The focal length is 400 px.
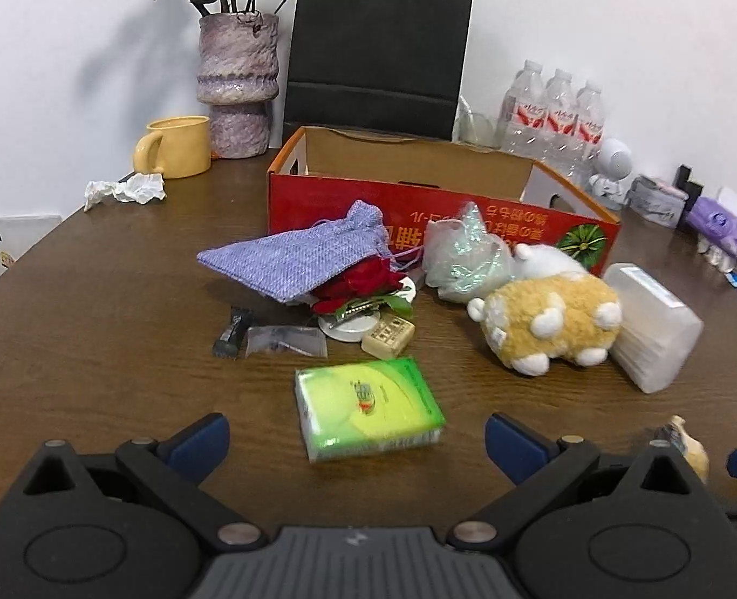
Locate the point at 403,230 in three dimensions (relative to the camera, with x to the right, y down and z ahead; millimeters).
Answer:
(29, -58, 335)

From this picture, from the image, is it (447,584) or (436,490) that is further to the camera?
(436,490)

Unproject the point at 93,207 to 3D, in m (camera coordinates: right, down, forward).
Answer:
(-0.345, -0.121, 0.414)

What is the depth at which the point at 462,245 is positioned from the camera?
0.28 meters

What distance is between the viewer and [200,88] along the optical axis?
52.8 centimetres

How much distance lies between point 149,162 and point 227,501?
461mm

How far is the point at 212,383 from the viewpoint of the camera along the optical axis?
0.21m

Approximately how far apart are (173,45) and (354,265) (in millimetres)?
662

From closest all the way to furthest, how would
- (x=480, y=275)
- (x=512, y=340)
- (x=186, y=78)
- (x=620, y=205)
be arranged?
(x=512, y=340)
(x=480, y=275)
(x=186, y=78)
(x=620, y=205)

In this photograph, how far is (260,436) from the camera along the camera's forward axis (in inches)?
7.52

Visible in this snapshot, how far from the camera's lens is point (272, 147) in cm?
67.4

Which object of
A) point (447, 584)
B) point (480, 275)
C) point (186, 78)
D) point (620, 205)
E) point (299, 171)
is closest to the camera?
point (447, 584)

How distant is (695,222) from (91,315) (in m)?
0.90

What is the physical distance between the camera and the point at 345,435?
174 mm

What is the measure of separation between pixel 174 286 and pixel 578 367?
312 millimetres

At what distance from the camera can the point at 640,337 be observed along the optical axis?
239 millimetres

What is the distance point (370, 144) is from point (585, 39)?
1.618ft

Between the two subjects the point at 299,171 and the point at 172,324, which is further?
the point at 299,171

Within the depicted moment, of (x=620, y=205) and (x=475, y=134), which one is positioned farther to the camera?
(x=620, y=205)

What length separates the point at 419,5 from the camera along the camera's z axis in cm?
46.8

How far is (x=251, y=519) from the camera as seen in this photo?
15.2 centimetres

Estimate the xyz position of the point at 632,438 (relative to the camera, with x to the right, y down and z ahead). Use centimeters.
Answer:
(17.1, 8.7, 20.7)

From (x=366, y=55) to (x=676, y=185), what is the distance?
72.3cm
